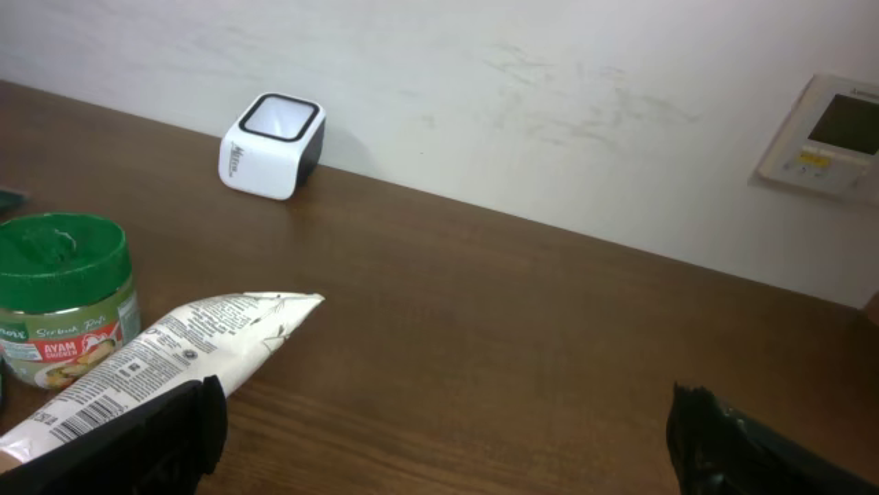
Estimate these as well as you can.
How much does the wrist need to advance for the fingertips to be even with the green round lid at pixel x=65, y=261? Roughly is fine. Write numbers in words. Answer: One hundred thirty-four millimetres.
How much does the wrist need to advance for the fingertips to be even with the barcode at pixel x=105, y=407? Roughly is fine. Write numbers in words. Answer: Eighty-five millimetres.
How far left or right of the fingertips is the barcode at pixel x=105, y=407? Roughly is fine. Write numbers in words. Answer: Left: one hundred fifty-six millimetres.
